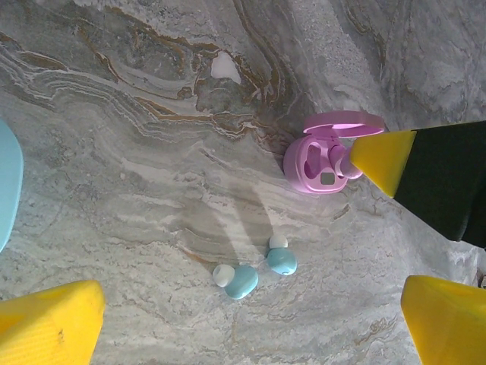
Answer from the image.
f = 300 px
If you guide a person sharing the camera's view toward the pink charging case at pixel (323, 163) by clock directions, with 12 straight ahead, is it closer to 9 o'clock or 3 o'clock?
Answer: 3 o'clock.
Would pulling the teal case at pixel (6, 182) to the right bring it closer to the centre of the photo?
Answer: Yes.
